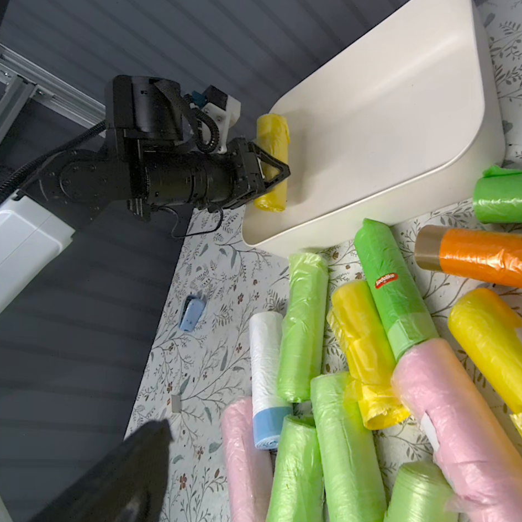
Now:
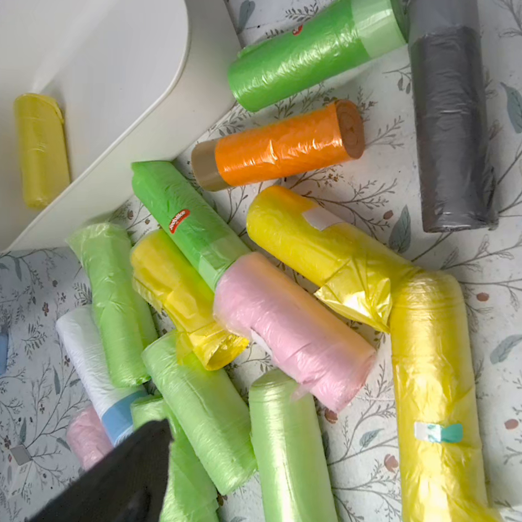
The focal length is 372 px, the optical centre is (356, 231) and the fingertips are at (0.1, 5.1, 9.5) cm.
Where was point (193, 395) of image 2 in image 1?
[344, 442]
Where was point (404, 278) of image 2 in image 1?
out of view
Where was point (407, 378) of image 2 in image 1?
out of view
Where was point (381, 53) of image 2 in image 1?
out of view
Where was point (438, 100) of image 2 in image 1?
out of view
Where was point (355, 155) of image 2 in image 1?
out of view
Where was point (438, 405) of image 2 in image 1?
out of view
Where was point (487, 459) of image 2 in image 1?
out of view
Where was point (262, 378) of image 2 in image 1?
[414, 464]
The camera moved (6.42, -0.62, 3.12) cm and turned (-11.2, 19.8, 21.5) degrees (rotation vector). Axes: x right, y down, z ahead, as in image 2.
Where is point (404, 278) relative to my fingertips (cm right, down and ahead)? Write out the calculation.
In image 1: out of view, so can't triangulate
Depth by eye: about 23.7 cm
Right of the camera: about 3.0 cm
Down from the camera: about 2.8 cm
From the fingertips = (right, down, depth) - fingertips = (3.0, 2.8, 23.7) - (0.1, 5.1, 9.5) = (2.9, -2.3, 14.2) cm
Is that point where the fingertips would close? no
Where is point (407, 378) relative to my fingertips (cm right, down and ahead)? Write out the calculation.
In image 1: out of view, so can't triangulate
Depth by eye: about 22.9 cm
Right of the camera: about 3.2 cm
Down from the camera: about 8.4 cm
From the fingertips = (right, down, depth) - fingertips = (3.2, 8.4, 22.9) - (0.1, 5.1, 9.5) = (3.1, 3.3, 13.4) cm
Is that point where the fingertips would close? no
